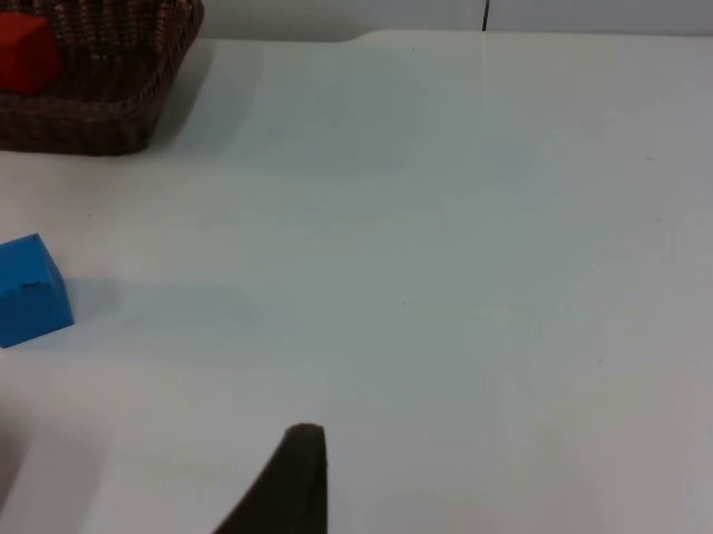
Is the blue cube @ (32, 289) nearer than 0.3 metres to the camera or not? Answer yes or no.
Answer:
no
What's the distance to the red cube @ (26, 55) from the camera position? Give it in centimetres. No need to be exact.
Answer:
60 centimetres
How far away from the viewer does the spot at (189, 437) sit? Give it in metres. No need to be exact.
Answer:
0.42 metres
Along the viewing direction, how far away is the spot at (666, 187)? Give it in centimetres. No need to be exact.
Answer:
56 centimetres
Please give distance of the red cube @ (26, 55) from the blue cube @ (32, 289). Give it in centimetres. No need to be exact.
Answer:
27 centimetres
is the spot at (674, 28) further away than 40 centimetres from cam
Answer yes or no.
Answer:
yes
